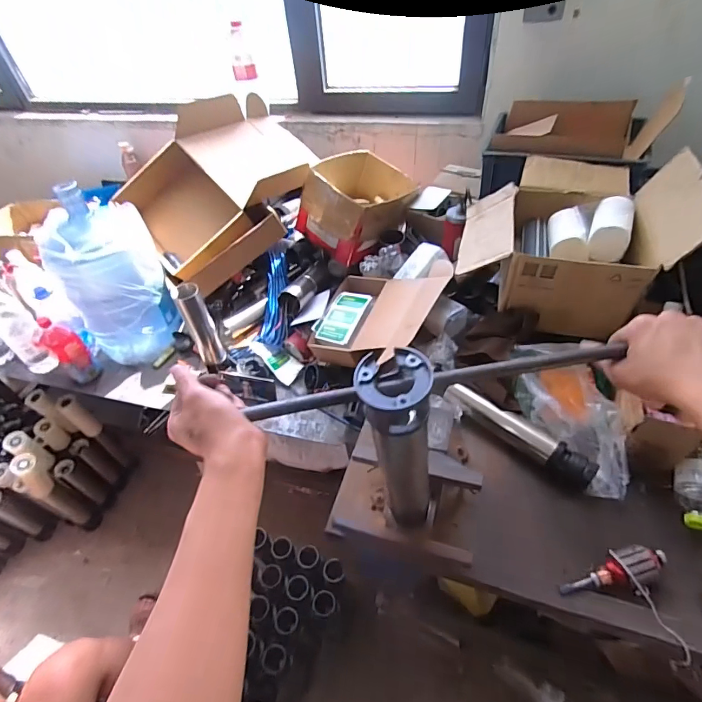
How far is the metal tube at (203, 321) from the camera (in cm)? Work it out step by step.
Endpoints: (180, 283), (220, 369)
Real span ≈ 25.0 cm
Apparent span = √((220 - 180)² + (369 - 283)²) = 95 px
Focal length ≈ 420 px
Distance from the camera = focal length · real span / apparent span = 420 · 25.0 / 95 = 110.5 cm
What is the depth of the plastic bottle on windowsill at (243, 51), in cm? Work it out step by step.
Endpoints: (234, 20), (246, 81)
Real span ≈ 21.9 cm
Apparent span = √((246 - 234)² + (81 - 20)²) = 62 px
Distance from the camera = focal length · real span / apparent span = 420 · 21.9 / 62 = 148.4 cm
